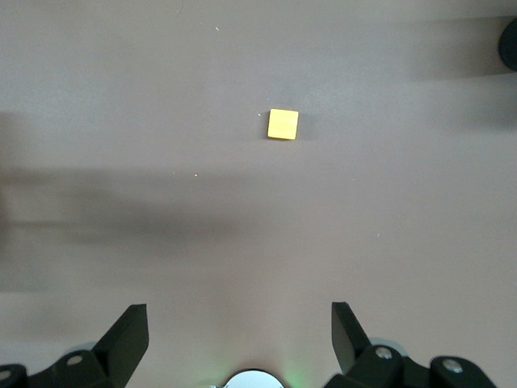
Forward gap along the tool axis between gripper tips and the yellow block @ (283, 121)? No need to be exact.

Approx. 41 cm

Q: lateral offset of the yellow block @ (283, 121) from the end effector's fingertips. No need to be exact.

5 cm right

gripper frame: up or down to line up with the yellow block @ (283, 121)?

Up

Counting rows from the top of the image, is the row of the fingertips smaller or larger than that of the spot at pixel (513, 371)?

Smaller

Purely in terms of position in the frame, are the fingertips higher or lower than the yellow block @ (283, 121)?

Lower

